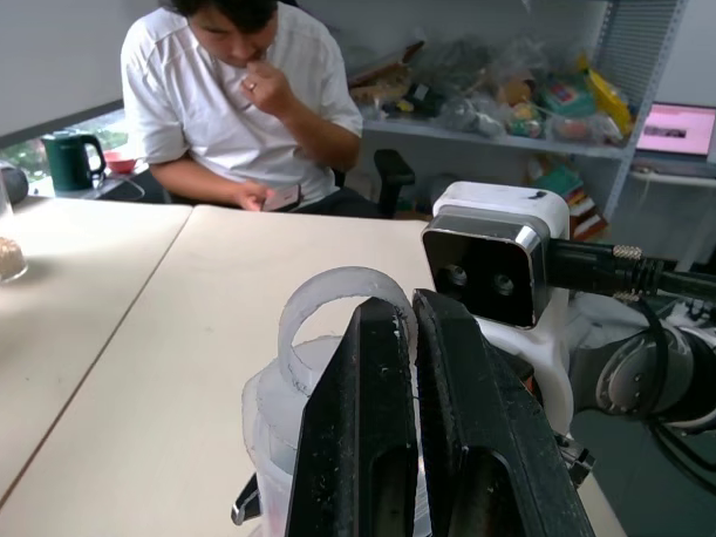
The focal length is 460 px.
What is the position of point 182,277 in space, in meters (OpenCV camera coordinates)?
(-0.193, 0.010, 0.509)

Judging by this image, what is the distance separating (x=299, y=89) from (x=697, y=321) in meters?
0.910

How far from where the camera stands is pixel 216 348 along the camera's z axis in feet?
1.347

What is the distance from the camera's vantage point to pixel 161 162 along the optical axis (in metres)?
1.004

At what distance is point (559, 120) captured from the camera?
4.874 ft

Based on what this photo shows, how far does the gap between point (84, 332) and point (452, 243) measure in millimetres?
382

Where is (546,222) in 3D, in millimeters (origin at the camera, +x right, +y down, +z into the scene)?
(59, -15, 145)

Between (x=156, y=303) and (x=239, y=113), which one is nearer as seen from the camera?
(x=156, y=303)

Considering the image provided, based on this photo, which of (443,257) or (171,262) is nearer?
(443,257)

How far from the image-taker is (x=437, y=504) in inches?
2.56

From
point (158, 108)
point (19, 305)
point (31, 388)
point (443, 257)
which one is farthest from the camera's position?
point (158, 108)

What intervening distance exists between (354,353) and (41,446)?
1.099 ft

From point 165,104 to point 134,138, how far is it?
0.336ft

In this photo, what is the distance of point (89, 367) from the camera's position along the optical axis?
14.82 inches

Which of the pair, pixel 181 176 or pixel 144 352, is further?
pixel 181 176

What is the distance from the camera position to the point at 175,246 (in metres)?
0.568

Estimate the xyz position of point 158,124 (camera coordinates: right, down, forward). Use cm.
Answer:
(-41.2, -29.7, 95.6)

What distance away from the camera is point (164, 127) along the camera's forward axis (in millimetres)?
961

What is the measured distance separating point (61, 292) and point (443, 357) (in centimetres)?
49.7

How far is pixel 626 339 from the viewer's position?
0.239m

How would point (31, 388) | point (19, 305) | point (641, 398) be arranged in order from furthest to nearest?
point (19, 305) → point (31, 388) → point (641, 398)

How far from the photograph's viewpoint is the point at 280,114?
94.2 centimetres

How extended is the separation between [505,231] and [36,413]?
35.3cm
